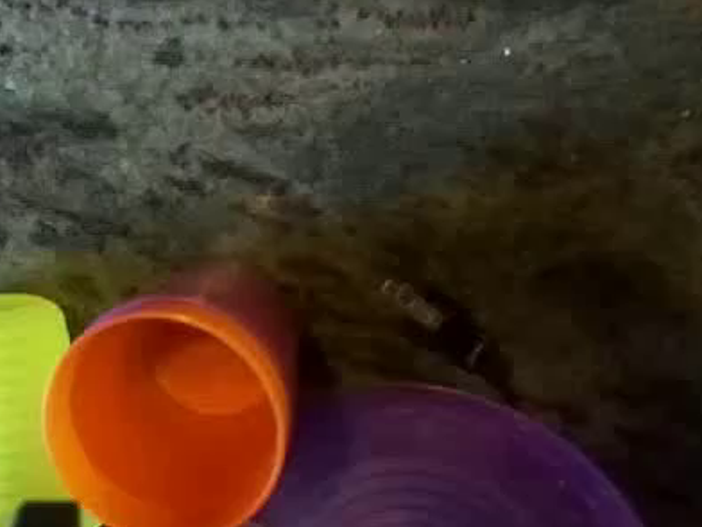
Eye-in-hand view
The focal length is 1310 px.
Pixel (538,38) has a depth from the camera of 46 cm.
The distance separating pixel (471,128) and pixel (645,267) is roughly 8 cm.
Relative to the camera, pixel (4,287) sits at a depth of 50 cm.
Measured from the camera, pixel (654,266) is 47 cm away.
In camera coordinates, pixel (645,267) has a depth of 47 cm.
